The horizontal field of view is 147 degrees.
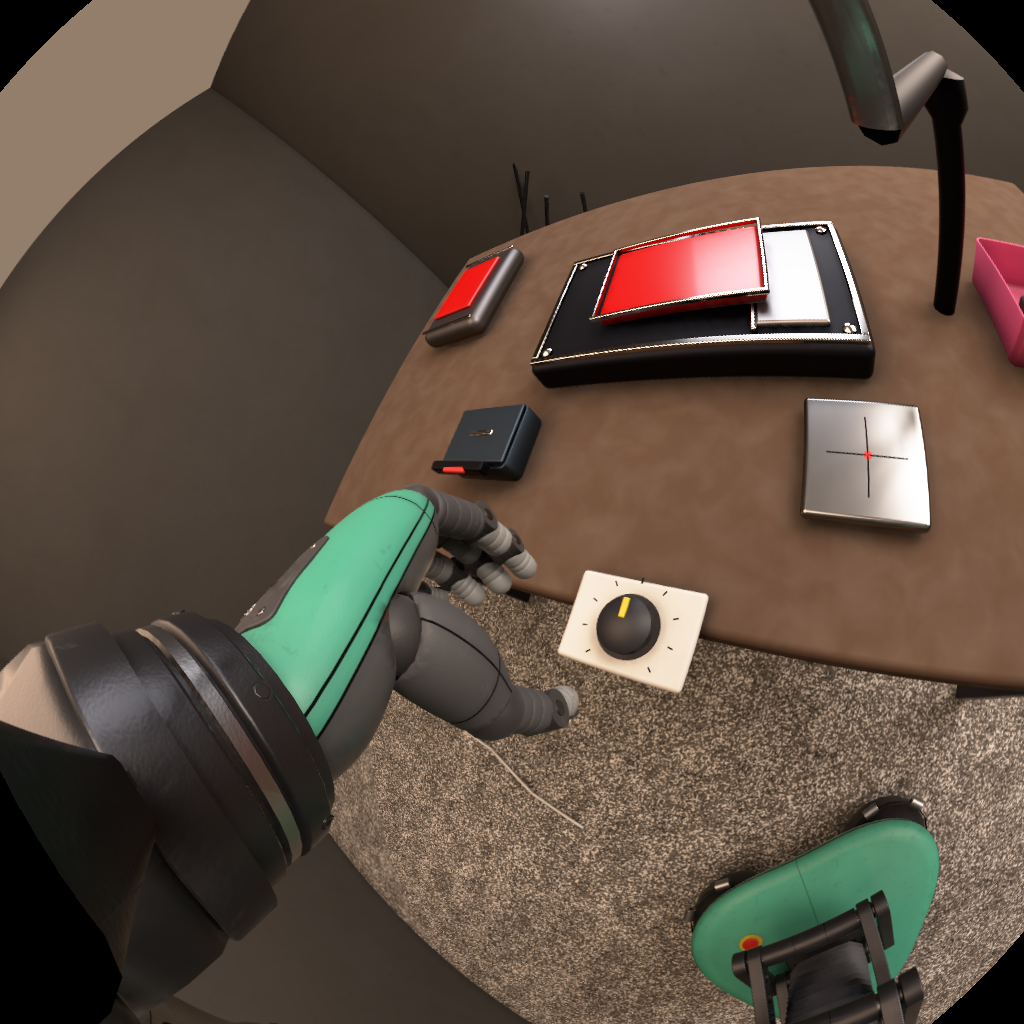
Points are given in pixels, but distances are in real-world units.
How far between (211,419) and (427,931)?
2.586m

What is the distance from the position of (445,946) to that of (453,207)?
369.1 centimetres

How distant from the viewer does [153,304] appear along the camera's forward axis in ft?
4.174

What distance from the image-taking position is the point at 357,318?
7.312 feet

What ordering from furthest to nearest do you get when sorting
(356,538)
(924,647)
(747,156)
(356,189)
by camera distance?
(356,189) → (747,156) → (924,647) → (356,538)

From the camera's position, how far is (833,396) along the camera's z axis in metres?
0.306

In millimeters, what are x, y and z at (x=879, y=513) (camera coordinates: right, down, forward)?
(305, 1, 231)

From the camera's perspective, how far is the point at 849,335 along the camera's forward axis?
26.0 cm

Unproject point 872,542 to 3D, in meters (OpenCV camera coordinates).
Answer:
(0.308, 0.026, 0.242)

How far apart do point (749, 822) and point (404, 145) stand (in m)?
3.222

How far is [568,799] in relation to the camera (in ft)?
3.119

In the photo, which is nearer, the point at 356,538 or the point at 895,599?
the point at 356,538

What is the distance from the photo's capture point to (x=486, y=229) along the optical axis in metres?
2.072

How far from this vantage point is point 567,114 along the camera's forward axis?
118.8cm

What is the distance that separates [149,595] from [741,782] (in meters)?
2.598

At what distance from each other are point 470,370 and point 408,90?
198.8 cm

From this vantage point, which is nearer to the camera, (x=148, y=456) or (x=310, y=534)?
(x=148, y=456)

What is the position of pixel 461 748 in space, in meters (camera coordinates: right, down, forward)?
(-0.179, 0.836, 1.234)

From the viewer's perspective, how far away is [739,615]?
0.976 ft

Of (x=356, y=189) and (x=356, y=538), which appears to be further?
(x=356, y=189)

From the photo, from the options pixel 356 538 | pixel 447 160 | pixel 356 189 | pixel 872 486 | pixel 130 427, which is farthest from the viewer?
pixel 356 189

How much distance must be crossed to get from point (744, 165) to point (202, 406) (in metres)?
2.928

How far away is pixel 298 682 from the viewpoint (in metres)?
0.064
